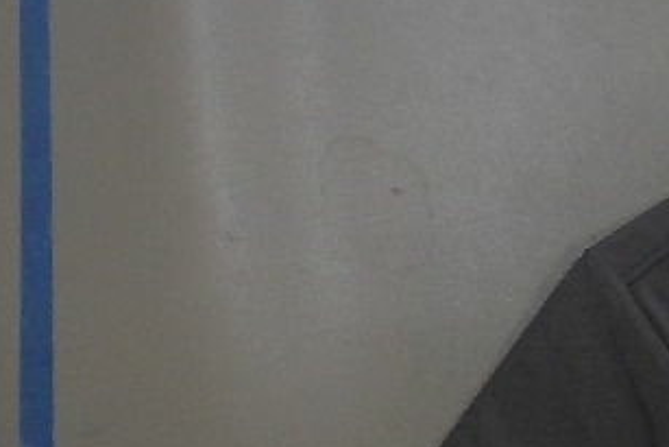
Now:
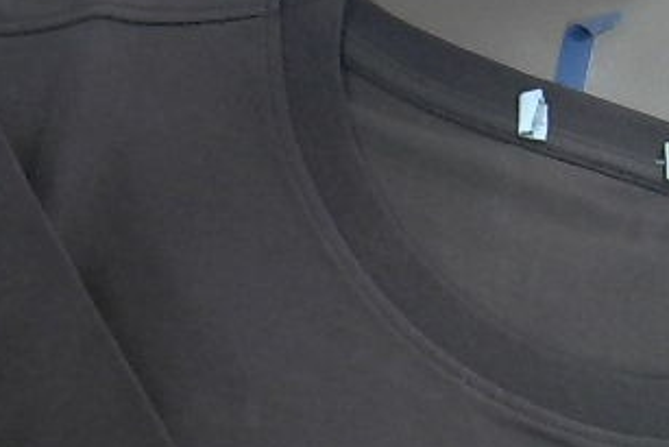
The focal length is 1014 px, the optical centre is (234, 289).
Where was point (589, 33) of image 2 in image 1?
out of view
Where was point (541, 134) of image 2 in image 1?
out of view
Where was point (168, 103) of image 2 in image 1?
out of view
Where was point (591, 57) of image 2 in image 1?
out of view
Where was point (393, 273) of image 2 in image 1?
out of view
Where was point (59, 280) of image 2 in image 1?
out of view
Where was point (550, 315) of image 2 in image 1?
out of view
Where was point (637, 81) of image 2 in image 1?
out of view
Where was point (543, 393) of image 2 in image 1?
out of view
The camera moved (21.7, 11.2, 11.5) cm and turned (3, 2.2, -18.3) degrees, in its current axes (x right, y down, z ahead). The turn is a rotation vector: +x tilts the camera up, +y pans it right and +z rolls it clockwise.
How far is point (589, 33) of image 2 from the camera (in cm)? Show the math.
Same point in image 1: out of view, so can't triangulate
Depth: about 31.3 cm
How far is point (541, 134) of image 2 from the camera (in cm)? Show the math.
Same point in image 1: out of view, so can't triangulate
Depth: about 29.3 cm
